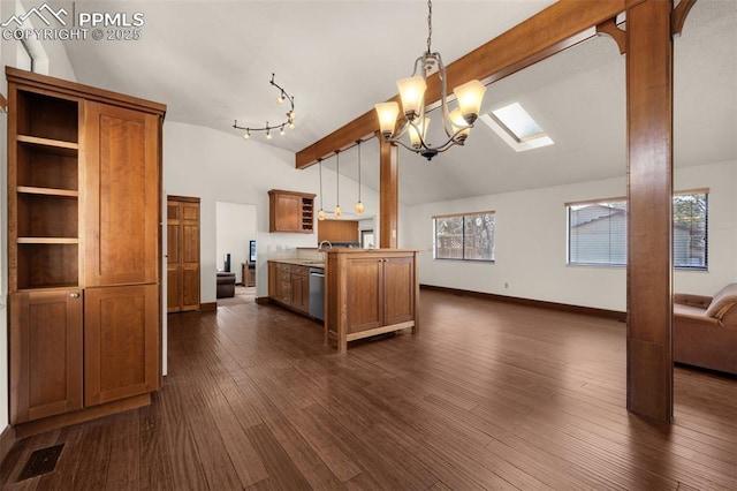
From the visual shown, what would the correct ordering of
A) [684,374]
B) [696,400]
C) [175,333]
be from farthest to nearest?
[175,333]
[684,374]
[696,400]

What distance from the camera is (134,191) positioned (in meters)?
2.21

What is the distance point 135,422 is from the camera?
2.05m

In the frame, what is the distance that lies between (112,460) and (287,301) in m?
3.93

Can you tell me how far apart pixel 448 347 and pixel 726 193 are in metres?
4.29

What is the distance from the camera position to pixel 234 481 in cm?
153

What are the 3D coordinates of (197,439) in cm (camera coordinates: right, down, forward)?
(-102, 116, 185)

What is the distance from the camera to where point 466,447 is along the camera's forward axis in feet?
5.84

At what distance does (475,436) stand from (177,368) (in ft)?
8.81

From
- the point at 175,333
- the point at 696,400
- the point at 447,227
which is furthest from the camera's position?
the point at 447,227

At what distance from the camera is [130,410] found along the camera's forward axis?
7.24 ft

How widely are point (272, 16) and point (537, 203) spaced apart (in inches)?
211

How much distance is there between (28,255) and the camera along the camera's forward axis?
2105mm

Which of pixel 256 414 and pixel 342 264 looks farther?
pixel 342 264

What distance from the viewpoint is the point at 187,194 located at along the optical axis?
5645 millimetres

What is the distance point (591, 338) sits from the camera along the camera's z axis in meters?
3.93

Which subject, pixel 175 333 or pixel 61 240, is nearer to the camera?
pixel 61 240

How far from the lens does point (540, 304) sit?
19.3ft

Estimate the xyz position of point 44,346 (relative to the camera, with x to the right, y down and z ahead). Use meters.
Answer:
(-2.03, 0.63, 1.94)

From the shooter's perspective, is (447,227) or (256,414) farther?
(447,227)

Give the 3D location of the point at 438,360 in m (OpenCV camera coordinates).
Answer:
(0.71, 1.17, 3.17)

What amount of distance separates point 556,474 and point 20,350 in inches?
122

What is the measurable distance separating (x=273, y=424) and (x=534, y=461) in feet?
5.09
